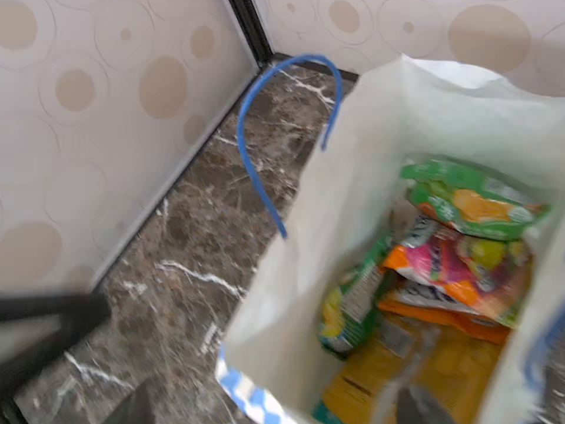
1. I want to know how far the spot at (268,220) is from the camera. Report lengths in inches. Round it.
About 24 in
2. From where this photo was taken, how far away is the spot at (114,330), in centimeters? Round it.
About 62 cm
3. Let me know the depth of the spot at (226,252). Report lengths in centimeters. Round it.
About 62 cm
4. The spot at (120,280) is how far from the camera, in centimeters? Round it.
About 66 cm
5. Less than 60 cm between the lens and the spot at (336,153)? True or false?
True
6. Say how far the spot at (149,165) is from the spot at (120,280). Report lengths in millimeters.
About 200 mm
